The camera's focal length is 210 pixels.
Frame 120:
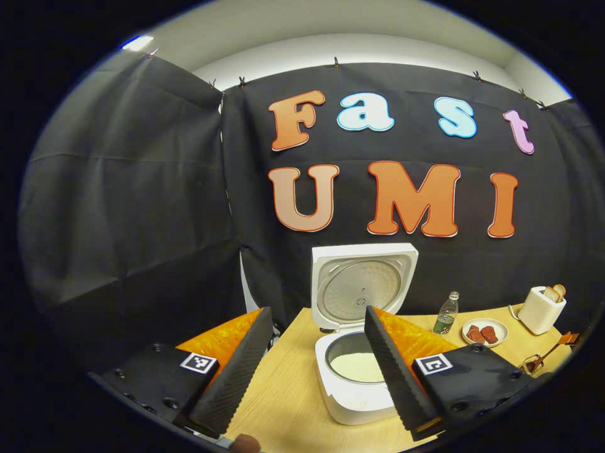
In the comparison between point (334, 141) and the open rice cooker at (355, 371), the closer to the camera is the open rice cooker at (355, 371).
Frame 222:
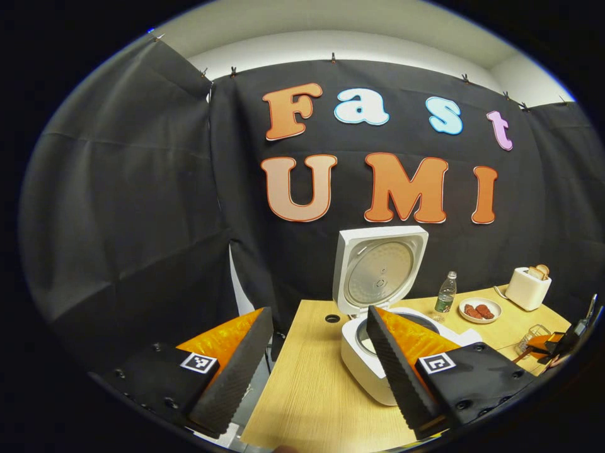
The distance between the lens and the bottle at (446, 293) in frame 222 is 52.5 centimetres.
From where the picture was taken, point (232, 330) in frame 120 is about 10.6 centimetres away.
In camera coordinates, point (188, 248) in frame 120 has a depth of 69.2 centimetres.
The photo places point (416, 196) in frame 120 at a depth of 65.7 centimetres.
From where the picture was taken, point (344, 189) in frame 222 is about 78.4 centimetres away.
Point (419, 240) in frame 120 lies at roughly 67.9 centimetres from the camera.
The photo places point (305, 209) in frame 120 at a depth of 85.5 centimetres.
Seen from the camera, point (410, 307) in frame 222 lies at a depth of 71.4 centimetres.
